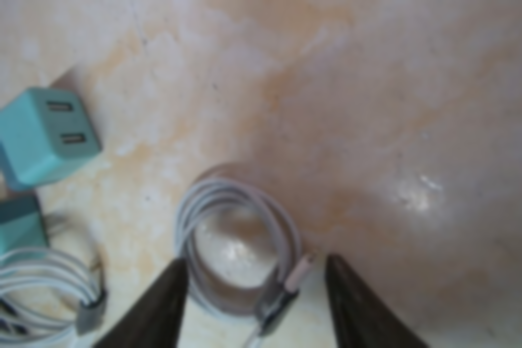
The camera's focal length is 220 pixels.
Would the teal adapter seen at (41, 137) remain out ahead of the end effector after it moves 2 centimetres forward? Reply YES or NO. YES.
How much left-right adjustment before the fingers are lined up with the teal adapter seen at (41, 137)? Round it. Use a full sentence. For the fingers to line up with the teal adapter seen at (41, 137), the hand should shift 11 centimetres to the left.
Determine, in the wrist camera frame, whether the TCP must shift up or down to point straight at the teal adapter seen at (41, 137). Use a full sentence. To be aimed dead at the teal adapter seen at (41, 137), I should move in my camera view up.
